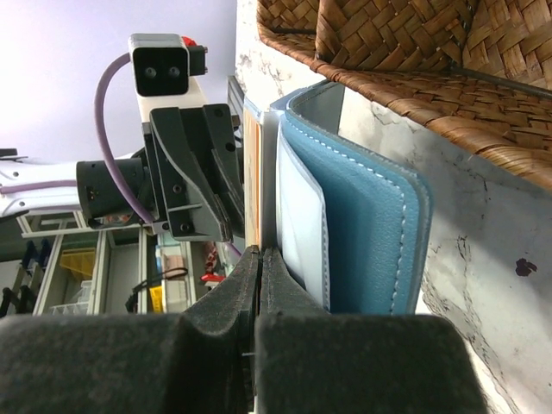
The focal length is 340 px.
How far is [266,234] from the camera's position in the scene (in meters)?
0.14

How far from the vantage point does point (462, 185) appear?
6.82 inches

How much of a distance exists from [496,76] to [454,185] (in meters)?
0.06

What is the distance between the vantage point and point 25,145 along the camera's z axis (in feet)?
2.35

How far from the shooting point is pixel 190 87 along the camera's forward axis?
0.28 metres

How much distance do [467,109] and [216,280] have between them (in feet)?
3.28

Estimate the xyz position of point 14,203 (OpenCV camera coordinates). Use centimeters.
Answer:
(-30.0, -0.6, 37.9)

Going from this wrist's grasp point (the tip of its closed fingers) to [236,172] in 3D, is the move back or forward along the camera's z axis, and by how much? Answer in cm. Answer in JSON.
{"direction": "forward", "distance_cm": 8.4}

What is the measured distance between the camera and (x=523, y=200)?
14.3 cm

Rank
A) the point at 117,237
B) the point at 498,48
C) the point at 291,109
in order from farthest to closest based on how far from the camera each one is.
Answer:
the point at 117,237 → the point at 498,48 → the point at 291,109

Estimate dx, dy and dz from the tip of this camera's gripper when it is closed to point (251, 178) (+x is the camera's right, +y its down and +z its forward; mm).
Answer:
(-6, -33, 0)

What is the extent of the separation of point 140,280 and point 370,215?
260.1 centimetres

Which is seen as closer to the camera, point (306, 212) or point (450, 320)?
point (306, 212)

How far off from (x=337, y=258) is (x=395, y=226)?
0.02m

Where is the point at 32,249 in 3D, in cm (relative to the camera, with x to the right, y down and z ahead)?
(-189.9, 30.9, 257.3)

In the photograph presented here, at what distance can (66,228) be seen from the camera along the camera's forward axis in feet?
8.41

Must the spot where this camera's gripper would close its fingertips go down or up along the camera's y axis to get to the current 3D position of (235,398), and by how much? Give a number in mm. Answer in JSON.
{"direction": "down", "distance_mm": 17}

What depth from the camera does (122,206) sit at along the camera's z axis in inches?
12.47

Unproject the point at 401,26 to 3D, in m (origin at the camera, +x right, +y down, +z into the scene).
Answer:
(0.054, -0.081, 0.148)

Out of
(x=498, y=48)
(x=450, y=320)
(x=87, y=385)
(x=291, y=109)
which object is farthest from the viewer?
(x=450, y=320)

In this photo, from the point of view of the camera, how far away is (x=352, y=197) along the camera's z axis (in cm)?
9.2

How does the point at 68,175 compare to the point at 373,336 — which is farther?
the point at 68,175

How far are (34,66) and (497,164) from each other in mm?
799

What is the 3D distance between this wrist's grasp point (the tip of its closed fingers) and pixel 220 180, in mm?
98

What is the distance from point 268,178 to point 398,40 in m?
0.09

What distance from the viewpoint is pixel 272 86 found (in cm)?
46.8

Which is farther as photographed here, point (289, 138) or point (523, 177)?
point (289, 138)
